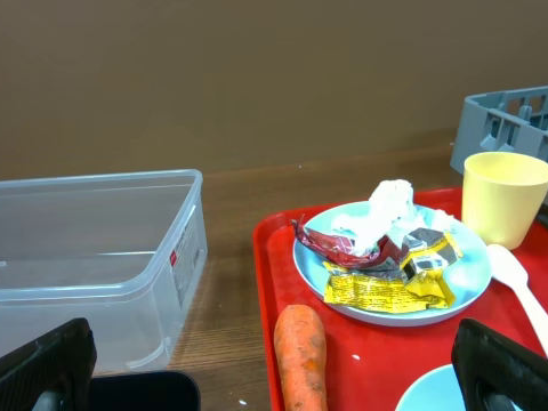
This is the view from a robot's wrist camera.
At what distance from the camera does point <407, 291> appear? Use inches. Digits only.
12.3
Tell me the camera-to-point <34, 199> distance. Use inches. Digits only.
16.0
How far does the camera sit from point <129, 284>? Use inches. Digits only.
9.4
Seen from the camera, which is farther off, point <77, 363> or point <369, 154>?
point <369, 154>
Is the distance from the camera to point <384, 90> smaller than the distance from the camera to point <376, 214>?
no
